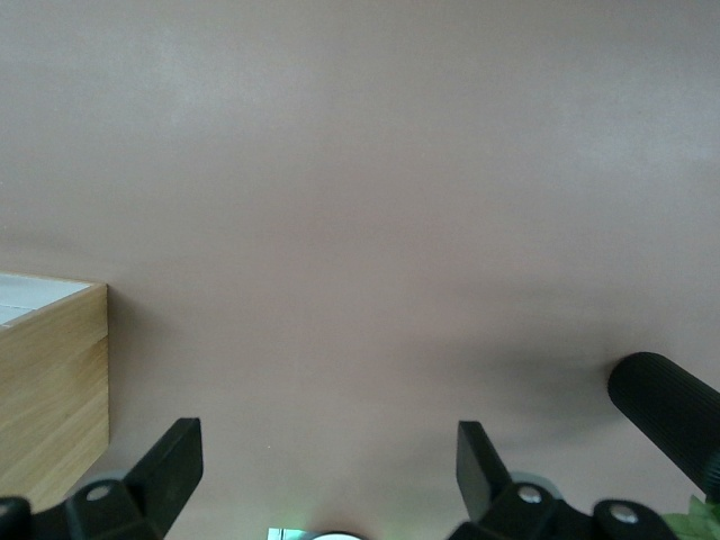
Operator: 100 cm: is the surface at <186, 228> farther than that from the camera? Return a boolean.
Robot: False
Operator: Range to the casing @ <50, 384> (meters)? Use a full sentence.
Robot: From the viewpoint of this photo, the casing @ <50, 384> is 0.498 m away.
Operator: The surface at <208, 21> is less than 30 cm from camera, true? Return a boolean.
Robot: False
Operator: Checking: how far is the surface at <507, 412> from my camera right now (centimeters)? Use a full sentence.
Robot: The range from the camera to the surface at <507, 412> is 62.5 cm.
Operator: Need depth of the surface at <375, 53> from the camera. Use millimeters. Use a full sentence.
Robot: The camera is separated from the surface at <375, 53> by 511 mm.
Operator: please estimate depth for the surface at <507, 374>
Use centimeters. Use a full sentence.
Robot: In this image, the depth of the surface at <507, 374> is roughly 61.0 cm.
